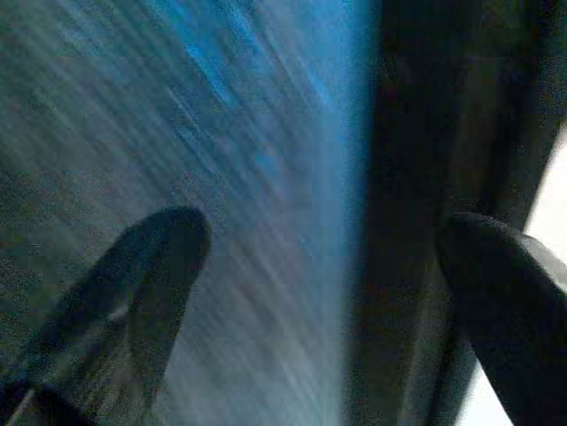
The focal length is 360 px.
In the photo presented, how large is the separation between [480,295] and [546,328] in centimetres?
1.6

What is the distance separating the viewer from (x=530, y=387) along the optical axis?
6.6cm

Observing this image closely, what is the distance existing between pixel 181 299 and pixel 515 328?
6.9 centimetres

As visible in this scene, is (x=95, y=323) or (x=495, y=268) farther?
(x=495, y=268)

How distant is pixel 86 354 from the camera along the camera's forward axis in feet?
0.172

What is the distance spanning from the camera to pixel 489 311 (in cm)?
7.6

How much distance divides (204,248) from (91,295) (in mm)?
43

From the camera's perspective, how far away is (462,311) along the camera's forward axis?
0.086 m

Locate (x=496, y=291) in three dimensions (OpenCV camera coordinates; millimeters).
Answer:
(44, 17, 73)

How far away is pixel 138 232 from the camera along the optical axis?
7.2 centimetres

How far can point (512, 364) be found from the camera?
0.070 meters

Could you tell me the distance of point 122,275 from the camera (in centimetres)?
6.1

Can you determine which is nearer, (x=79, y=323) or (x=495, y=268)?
(x=79, y=323)

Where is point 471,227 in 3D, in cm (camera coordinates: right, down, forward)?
(4.6, 0.4, 8.7)

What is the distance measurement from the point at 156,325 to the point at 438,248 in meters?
0.078

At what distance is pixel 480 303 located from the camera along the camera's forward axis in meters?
0.079

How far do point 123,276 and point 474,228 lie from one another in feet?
0.255

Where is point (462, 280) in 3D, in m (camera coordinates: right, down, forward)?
(0.043, 0.017, 0.086)

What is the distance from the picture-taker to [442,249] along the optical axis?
9.9 cm

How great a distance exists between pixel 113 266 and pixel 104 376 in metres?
0.018
